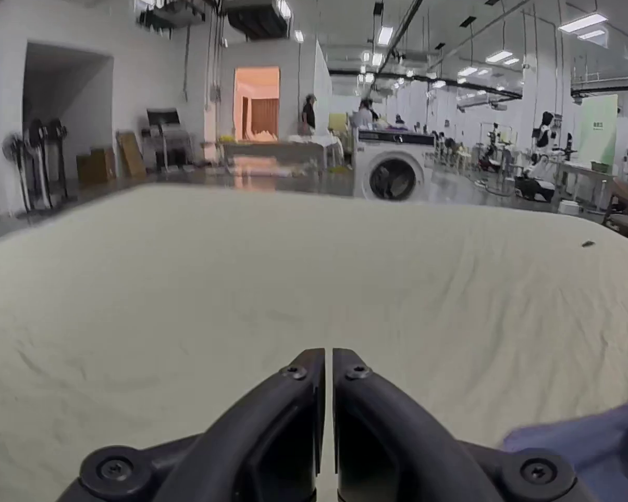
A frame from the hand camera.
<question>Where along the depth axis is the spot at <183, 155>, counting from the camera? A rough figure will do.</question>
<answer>19 feet</answer>
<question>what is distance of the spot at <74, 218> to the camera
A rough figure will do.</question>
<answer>2 feet</answer>
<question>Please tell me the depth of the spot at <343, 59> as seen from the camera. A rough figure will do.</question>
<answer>23 feet</answer>
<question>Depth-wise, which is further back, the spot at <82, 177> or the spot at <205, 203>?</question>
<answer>the spot at <82, 177></answer>
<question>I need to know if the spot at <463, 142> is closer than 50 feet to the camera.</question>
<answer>yes</answer>
